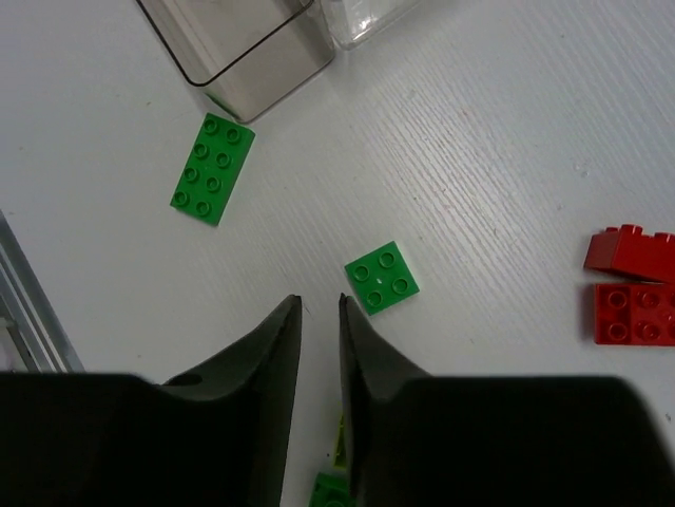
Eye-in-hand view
In gripper-forward terms, how far away is the red lego at <634, 312> from the tips? Report lengths in cm. Answer: 3.0 cm or so.
How far are the gripper fingertips from the small green brick at <224, 142>? Report lengths in cm. Answer: About 15.2 cm.
Does the red lego at <634, 312> lie left or right of the jaws? Answer: Confirmed: right.
